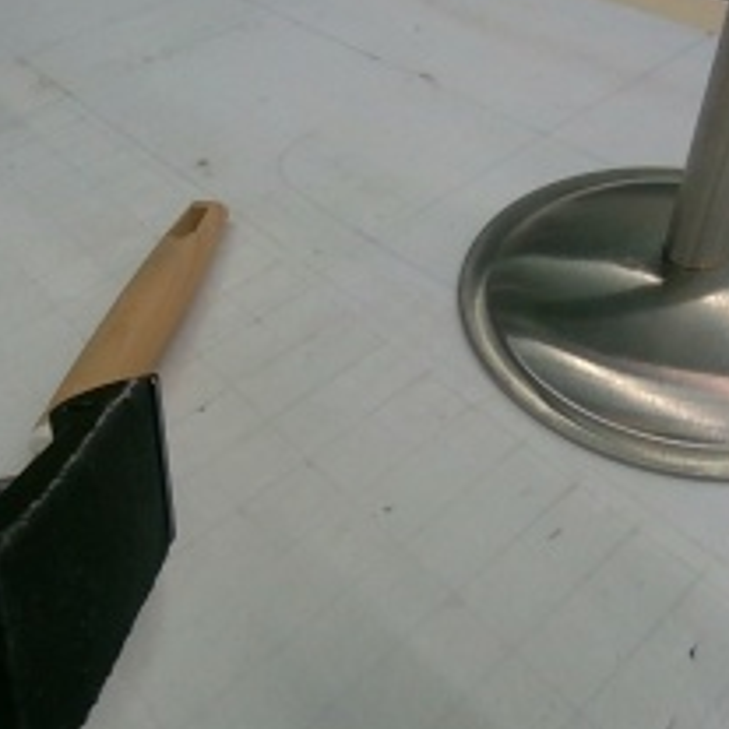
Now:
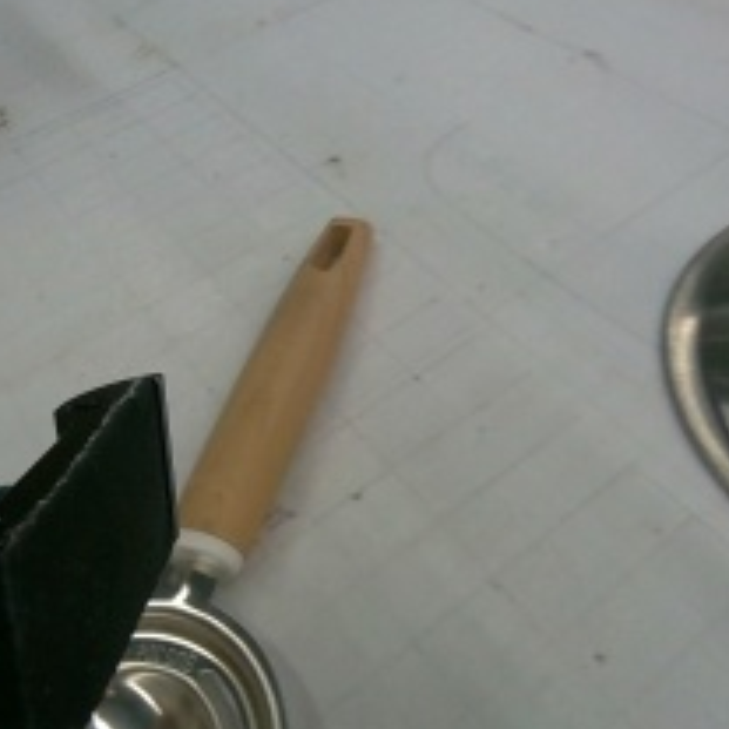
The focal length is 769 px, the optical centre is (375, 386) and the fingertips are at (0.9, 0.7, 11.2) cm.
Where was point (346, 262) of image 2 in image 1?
[201, 234]
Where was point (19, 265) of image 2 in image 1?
out of view
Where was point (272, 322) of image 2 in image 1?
[135, 277]
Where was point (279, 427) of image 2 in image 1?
[134, 353]
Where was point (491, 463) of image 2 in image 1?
[313, 378]
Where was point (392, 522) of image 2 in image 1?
[230, 425]
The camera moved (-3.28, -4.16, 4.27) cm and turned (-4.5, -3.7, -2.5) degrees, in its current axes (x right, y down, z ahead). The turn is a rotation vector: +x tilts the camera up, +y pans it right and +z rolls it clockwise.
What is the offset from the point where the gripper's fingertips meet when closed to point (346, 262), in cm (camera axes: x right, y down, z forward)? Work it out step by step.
Same point in image 1: (201, 234)
Lens distortion: small
With the camera's turn undone = (201, 234) rotated by (4.5, 3.7, 2.5) degrees = (258, 166)
Parallax in y = 166 - 262 = -96 px
Pixels from centre = 166 - 386 = -220 px
Depth = (focal length × move down - pixels from centre × move ahead) / parallax = (769 × (-4.16) - (-220) × 4.27) / (-96) = (-3199.04 - (-939.4)) / (-96) = -2259.64 / (-96) = 23.5 cm
Right of the camera = (x - centre x) × depth / focal length = (346 - 375) × 23.5 / 769 = -0.9 cm
Down from the camera = (y - centre y) × depth / focal length = (262 - 386) × 23.5 / 769 = -3.8 cm
From the fingertips = (right, down, depth) - fingertips = (-0.9, -3.8, 23.5) - (0.9, 0.7, 11.2) = (-1.8, -4.5, 12.3) cm
Between the fingers? no
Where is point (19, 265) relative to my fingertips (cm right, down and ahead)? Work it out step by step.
Same point in image 1: out of view, so can't triangulate
Estimated depth ≈ 26.2 cm
Right of the camera = (x - centre x) × depth / focal length = (19 - 375) × 26.2 / 769 = -12.1 cm
Down from the camera = (y - centre y) × depth / focal length = (265 - 386) × 26.2 / 769 = -4.1 cm
From the fingertips = (right, down, depth) - fingertips = (-12.1, -4.1, 26.2) - (0.9, 0.7, 11.2) = (-13.0, -4.8, 15.0) cm
Between the fingers? no
